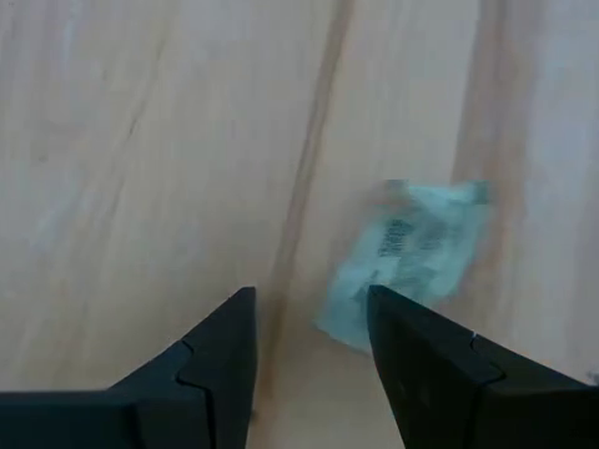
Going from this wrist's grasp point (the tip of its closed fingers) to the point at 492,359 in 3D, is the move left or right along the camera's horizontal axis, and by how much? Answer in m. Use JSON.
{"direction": "right", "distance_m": 0.029}

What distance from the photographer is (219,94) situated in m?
0.126

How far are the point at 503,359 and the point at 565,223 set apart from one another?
0.105 meters

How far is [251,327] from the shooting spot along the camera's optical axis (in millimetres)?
90

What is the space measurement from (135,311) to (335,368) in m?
0.062

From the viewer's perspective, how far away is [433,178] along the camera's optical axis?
0.454 ft

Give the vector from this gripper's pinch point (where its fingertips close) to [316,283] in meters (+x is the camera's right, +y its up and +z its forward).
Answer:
(0.002, 0.002, 0.015)

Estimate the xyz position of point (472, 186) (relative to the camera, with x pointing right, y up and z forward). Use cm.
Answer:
(5.8, 1.3, 14.1)

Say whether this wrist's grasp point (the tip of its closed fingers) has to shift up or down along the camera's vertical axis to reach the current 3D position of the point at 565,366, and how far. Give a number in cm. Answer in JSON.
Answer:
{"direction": "down", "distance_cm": 2.8}

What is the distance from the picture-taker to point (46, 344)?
0.346 ft

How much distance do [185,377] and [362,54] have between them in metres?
0.119

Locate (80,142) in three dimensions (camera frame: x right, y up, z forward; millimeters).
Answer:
(-64, 24, 114)

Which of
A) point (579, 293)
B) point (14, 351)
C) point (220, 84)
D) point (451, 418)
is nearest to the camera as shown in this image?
point (451, 418)

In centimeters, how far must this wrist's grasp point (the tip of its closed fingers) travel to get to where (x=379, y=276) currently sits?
2.7

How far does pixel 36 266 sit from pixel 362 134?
10.6 cm

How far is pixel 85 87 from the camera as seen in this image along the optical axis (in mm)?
116

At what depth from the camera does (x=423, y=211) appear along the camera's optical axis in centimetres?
13.2

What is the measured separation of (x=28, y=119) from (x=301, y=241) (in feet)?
0.288

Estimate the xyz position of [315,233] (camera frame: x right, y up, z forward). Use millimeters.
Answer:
(5, -3, 127)

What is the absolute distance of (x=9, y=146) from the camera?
0.359ft

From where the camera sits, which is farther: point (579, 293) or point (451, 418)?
point (579, 293)

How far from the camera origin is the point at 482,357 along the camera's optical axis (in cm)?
6.8

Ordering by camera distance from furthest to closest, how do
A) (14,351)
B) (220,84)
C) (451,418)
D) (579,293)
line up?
(579,293)
(220,84)
(14,351)
(451,418)

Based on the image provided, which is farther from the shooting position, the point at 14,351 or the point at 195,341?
the point at 14,351

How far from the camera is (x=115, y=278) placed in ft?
0.367

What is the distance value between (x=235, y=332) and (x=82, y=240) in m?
0.062

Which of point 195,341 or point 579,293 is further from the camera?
point 579,293
